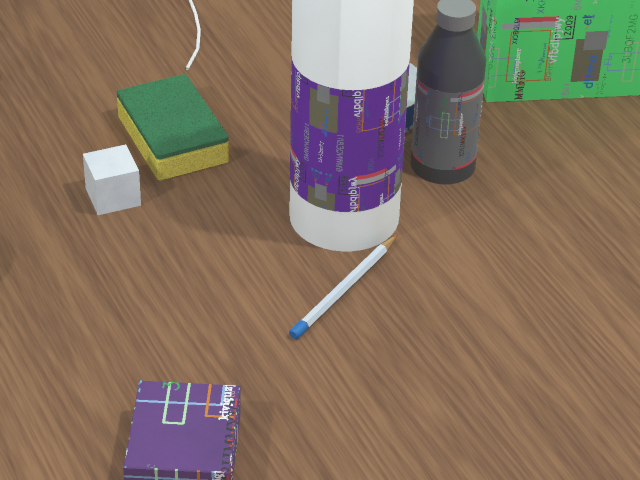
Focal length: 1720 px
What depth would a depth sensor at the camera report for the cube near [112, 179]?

1.35 meters

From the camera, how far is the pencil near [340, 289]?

1.30 meters

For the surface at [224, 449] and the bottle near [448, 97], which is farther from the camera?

The bottle near [448, 97]

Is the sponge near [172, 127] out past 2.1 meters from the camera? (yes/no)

No

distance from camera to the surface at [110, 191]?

1.36 meters

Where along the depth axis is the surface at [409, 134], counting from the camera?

1.46 meters

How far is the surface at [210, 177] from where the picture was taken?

1.41 meters

